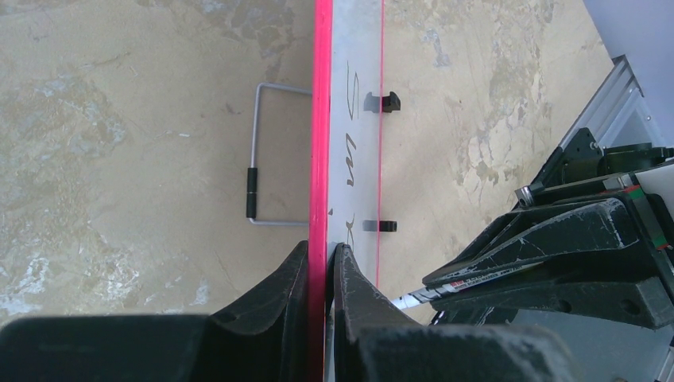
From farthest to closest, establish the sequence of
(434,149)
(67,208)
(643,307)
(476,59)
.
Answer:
(476,59), (434,149), (67,208), (643,307)

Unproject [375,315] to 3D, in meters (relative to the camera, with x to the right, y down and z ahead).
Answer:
(0.007, 0.027, 0.076)

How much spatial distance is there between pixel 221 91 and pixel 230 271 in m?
0.187

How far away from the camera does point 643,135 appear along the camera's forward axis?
68.7cm

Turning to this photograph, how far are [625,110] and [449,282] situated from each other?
68.7 cm

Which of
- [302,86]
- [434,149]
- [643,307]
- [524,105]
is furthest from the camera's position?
[524,105]

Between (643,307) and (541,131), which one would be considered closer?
(643,307)

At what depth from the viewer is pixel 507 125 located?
532 millimetres

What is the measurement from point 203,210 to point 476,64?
1.416ft

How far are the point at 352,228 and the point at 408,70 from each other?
336 mm

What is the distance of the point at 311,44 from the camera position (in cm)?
39.6

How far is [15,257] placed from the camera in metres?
0.283

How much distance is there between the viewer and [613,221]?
15.4 centimetres

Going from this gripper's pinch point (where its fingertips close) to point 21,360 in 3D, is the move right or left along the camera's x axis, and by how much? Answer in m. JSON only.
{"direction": "left", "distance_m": 0.022}

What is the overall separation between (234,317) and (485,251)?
19.0 cm

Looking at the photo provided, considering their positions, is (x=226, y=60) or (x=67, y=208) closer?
(x=67, y=208)

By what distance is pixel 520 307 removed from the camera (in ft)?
0.650

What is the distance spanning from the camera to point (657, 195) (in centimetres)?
15.5

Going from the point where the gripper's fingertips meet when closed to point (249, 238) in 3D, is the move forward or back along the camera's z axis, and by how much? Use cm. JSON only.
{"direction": "forward", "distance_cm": 21.5}

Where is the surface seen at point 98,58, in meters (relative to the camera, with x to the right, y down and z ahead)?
(-0.224, -0.124, 0.310)

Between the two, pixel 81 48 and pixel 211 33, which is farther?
pixel 211 33

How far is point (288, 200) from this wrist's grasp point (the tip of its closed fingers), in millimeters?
240

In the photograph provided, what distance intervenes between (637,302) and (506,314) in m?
0.396

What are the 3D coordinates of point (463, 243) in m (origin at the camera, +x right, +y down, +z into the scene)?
(0.175, 0.071, 0.491)

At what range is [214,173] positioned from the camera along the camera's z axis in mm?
350

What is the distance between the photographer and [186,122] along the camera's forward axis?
339 mm

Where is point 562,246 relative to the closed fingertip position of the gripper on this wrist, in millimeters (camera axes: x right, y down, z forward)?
(123, 3, 28)
